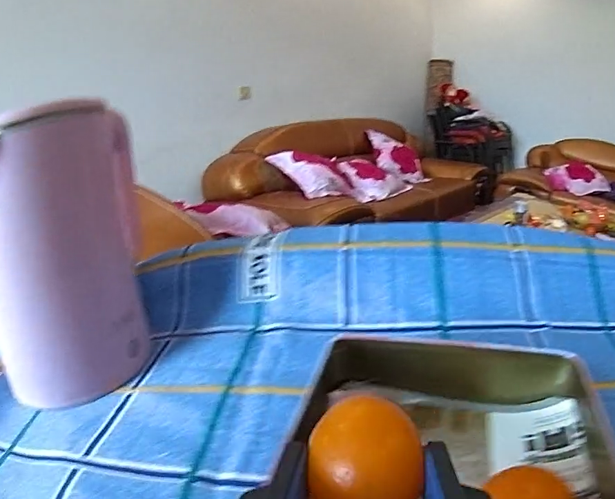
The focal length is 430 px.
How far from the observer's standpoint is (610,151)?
300.5 centimetres

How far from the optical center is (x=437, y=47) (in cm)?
413.0

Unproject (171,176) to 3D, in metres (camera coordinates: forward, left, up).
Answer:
(2.371, 0.793, 0.455)

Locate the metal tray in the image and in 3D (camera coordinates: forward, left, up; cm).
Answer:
(446, 360), at (23.0, -8.1, -6.3)

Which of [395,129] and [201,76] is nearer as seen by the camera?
[201,76]

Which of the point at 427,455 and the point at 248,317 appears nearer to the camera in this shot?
the point at 427,455

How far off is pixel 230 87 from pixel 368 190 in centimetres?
110.7

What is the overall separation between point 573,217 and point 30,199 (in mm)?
2060

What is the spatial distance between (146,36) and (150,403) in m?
2.37

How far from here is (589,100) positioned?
10.623ft

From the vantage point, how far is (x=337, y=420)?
108 millimetres

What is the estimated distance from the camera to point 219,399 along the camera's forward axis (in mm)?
265

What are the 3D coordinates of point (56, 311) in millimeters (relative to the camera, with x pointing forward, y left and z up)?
(258, 178, -32)

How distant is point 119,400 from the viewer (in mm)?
274

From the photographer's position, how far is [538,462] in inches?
7.07

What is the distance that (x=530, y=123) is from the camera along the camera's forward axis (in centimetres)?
369.0

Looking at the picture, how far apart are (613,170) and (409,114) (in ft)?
6.60

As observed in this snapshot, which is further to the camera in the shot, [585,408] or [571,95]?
[571,95]
